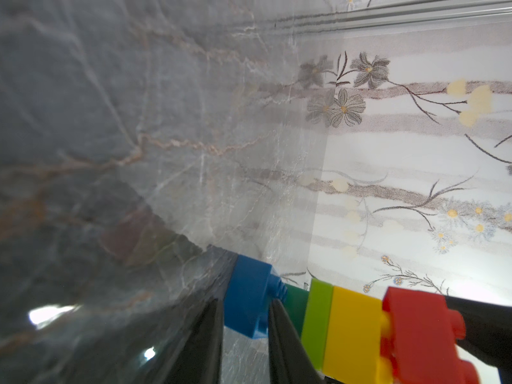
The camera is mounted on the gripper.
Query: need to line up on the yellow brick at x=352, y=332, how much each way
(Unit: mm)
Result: 45 mm right; 1 mm down
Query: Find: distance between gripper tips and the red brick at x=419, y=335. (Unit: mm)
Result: 70 mm
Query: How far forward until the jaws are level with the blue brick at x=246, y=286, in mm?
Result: 13 mm
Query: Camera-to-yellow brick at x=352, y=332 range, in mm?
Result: 88 mm
